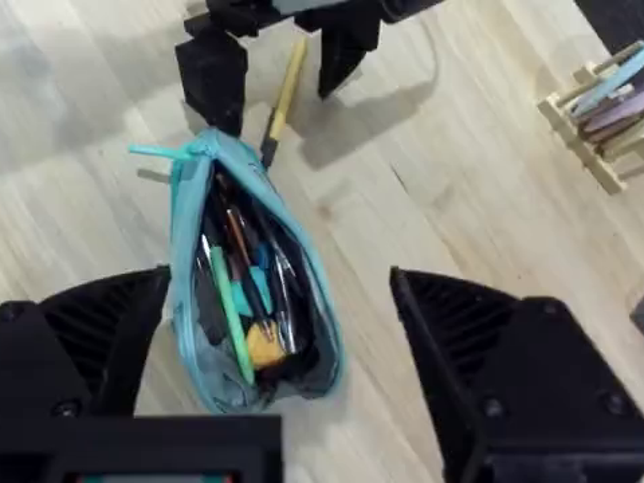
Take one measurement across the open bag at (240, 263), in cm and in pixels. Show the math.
Physical size ≈ 22.0 cm
Edge pixels: (208, 127), (272, 400)
Apparent size = √((272 - 208)² + (400 - 127)²) = 280 px
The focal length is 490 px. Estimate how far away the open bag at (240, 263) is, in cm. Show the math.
Distance = focal length × physical size / apparent size = 490 × 22.0 / 280 = 38.5 cm
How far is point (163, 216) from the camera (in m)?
0.43
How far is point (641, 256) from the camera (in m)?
0.52
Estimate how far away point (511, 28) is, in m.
0.54
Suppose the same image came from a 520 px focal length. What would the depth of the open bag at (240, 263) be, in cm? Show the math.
Distance = focal length × physical size / apparent size = 520 × 22.0 / 280 = 40.9 cm
